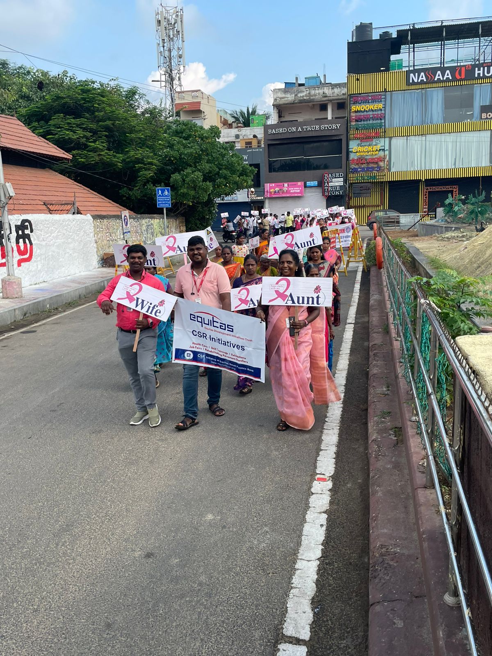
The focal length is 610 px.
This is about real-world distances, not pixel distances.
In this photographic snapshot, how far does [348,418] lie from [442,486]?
2412 mm

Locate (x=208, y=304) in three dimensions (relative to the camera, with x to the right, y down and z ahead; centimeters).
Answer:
(-38, -24, 611)

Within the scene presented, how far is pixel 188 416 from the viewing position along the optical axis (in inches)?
238

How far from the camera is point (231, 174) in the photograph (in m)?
34.5

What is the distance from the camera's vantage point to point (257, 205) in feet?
210

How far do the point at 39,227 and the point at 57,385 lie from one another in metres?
12.5

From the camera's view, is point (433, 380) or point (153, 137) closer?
point (433, 380)

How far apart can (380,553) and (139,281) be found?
3.55 metres

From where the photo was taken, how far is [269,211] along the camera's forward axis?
196ft

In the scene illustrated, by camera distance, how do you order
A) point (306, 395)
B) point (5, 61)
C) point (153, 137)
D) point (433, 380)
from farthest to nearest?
point (5, 61)
point (153, 137)
point (306, 395)
point (433, 380)

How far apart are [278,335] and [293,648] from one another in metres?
3.40

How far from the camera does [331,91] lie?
65438 mm

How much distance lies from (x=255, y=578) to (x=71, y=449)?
105 inches

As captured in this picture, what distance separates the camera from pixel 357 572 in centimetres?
353

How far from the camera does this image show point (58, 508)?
4.41 meters

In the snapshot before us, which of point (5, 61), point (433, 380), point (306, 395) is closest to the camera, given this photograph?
point (433, 380)

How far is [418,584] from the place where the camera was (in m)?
3.15

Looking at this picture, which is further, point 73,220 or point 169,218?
point 169,218

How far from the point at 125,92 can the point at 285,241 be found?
27.5 metres

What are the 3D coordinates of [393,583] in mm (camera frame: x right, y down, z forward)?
(773, 1337, 3176)

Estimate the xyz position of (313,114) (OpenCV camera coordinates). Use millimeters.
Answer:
(7513, -23919, 68062)

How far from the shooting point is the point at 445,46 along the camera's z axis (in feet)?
184

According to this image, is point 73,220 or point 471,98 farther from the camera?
point 471,98
